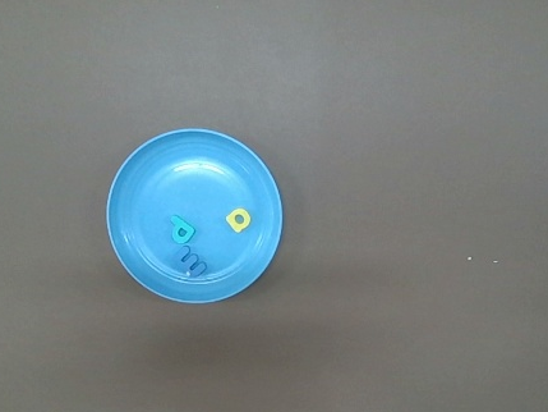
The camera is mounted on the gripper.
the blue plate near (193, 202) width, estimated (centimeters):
19.5
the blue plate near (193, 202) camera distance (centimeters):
57.1
